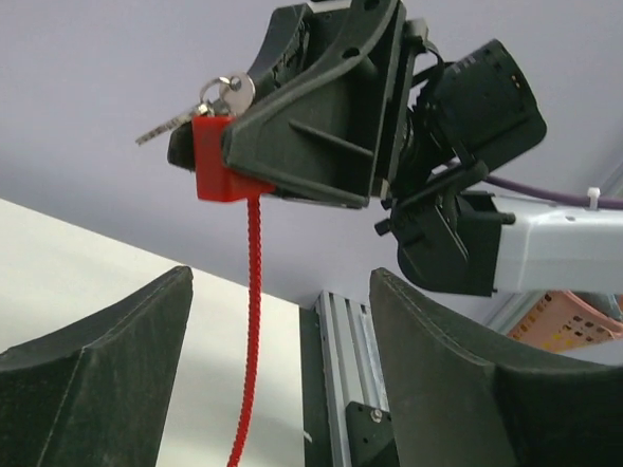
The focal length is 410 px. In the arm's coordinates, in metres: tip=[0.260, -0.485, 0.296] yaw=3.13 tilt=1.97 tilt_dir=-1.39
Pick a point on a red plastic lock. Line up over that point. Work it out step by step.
Red plastic lock: at (219, 184)
Spot straight below the gripper: below the picture
Error right in the picture ≈ -0.032 m
Error up in the picture ≈ 0.006 m
Picture right, in the arm's axes = (cos(yaw), sin(yaw)) = (cos(3.13), sin(3.13)) = (-1.000, 0.012)
Picture up, in the arm's axes = (-sin(yaw), cos(yaw)) = (-0.012, -1.000)
Move = error right * picture right + error up * picture up = -0.032 * (-1.000, 0.012) + 0.006 * (-0.012, -1.000) = (0.032, -0.006) m
New position = tip + move = (0.260, -0.485) + (0.032, -0.006) = (0.292, -0.491) m
Distance to move = sqrt(0.032^2 + (-0.006)^2) = 0.033 m
Lined up to begin with (within 0.02 m)? 0.033 >= 0.02, so no
